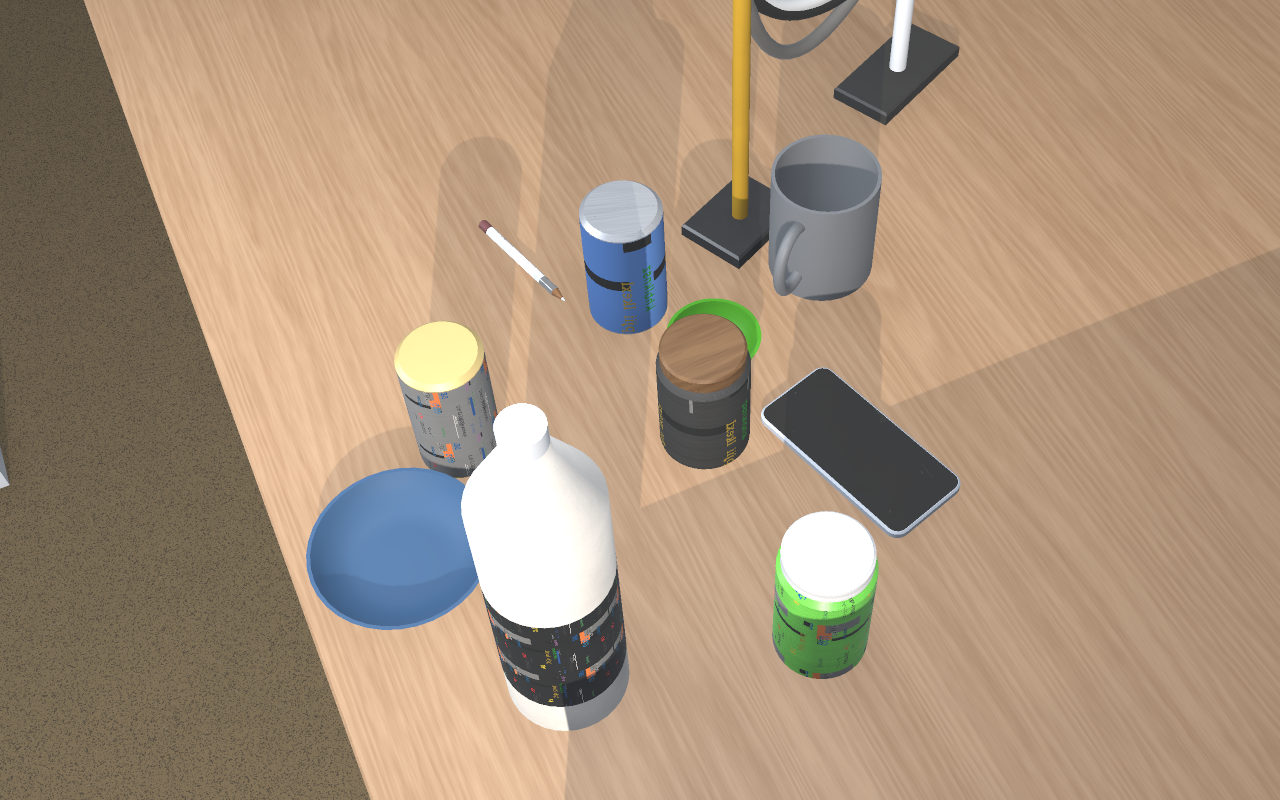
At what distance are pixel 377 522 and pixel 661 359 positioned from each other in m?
0.26

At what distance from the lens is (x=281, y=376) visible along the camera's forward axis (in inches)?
49.84

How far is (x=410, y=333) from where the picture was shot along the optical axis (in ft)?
3.71

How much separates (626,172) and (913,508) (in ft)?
1.40

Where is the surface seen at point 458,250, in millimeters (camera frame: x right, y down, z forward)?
(-159, -131, 1338)

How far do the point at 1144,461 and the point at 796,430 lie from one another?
26.7cm

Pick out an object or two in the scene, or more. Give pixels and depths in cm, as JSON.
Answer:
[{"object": "mug", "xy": [820, 238], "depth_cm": 122.3}, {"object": "can", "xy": [624, 256], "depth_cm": 119.0}]

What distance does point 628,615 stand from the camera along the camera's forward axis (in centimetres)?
112.2

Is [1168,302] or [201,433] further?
[201,433]

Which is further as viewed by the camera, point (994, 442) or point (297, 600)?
point (297, 600)

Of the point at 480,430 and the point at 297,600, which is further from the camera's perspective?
the point at 297,600

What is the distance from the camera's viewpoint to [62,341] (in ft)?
7.75

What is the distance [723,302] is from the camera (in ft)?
4.13

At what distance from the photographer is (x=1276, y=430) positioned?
1.19m

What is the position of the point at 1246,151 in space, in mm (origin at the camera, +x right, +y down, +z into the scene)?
(540, -221, 1363)

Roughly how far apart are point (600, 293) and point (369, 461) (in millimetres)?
228

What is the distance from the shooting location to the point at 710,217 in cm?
132.7

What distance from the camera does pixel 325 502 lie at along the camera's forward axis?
3.909ft
